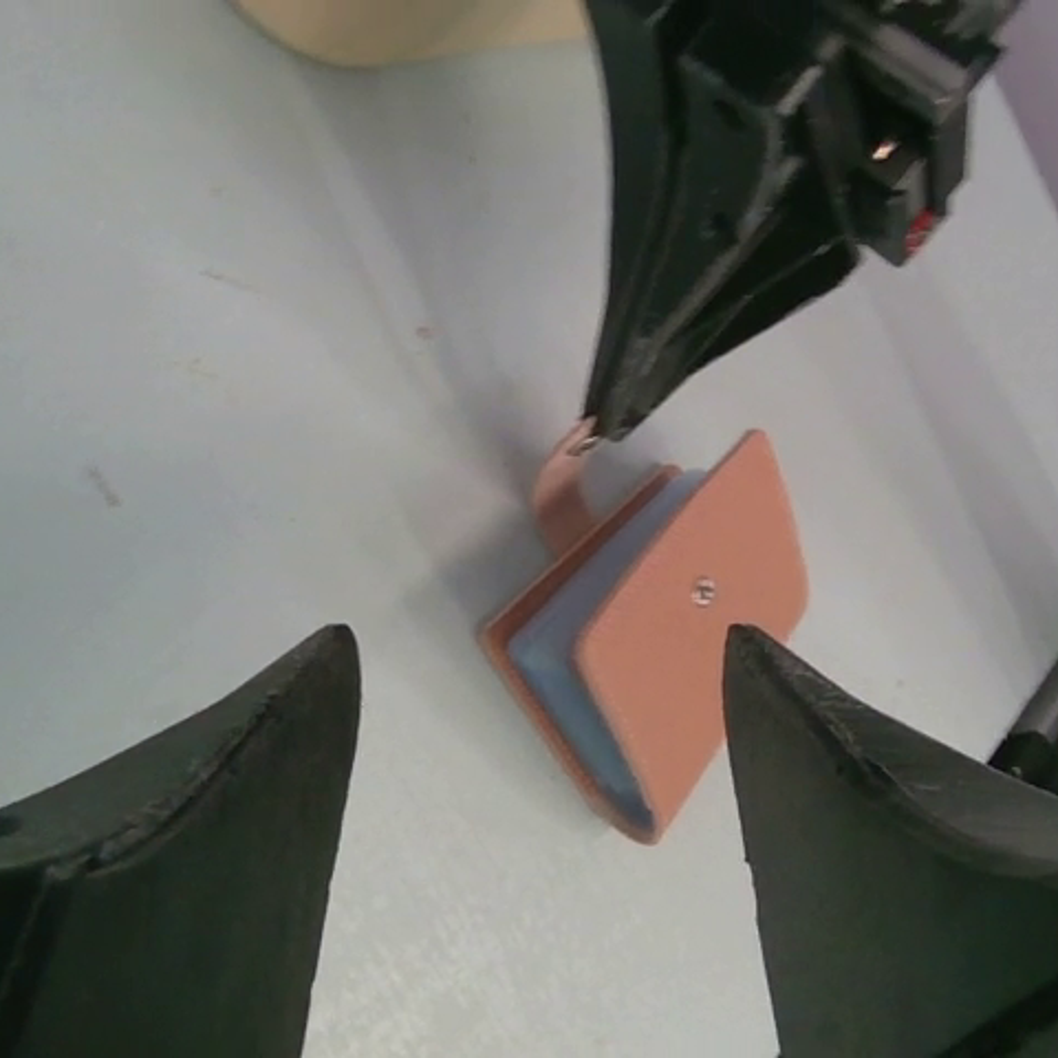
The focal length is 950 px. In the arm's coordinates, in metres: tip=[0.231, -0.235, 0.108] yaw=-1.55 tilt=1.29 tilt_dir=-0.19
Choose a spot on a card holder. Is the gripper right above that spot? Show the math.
Card holder: at (671, 571)
Spot straight below the gripper: (291, 723)
Offset right in the picture: about 0.087 m
Offset up in the picture: about 0.043 m
Picture right, in the arm's axes = (cos(yaw), sin(yaw)) = (cos(-1.55), sin(-1.55)) = (0.021, -1.000)
Picture up, in the arm's axes = (-sin(yaw), cos(yaw)) = (1.000, 0.021)
Move = offset right * picture right + offset up * picture up = 0.087 * (0.021, -1.000) + 0.043 * (1.000, 0.021) = (0.045, -0.086) m
Goal = tip + move = (0.231, -0.235) + (0.045, -0.086) = (0.276, -0.321) m
Distance to move = sqrt(0.045^2 + (-0.086)^2) = 0.097 m
Lined up (within 0.02 m)? 0.097 >= 0.02, so no
